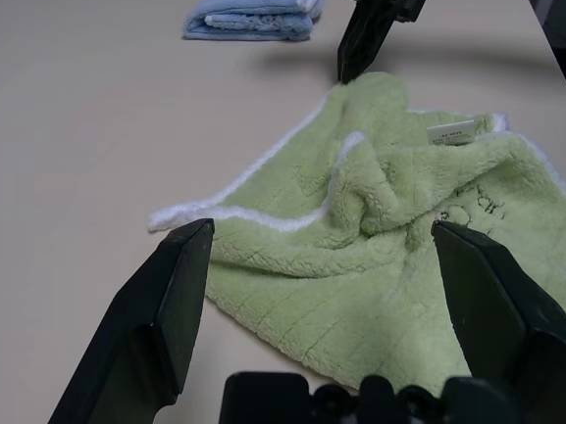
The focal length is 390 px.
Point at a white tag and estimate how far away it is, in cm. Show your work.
Position in the image: (460, 132)
Edges: (429, 138), (474, 130)
Apparent span = √((474 - 429)² + (138 - 130)²) = 46 px
Actual span ≈ 2.6 cm
Depth = focal length · actual span / apparent span = 390 · 2.6 / 46 = 22.0 cm
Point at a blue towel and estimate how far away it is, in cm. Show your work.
Position in the image: (258, 7)
Edges: (196, 7), (322, 7)
Apparent span = 322 - 196 = 126 px
Actual span ≈ 17.1 cm
Depth = focal length · actual span / apparent span = 390 · 17.1 / 126 = 52.9 cm
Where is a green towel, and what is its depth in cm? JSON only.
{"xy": [323, 266], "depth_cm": 21.5}
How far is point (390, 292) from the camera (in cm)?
20.5
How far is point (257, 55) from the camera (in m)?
0.469
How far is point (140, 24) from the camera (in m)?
0.570
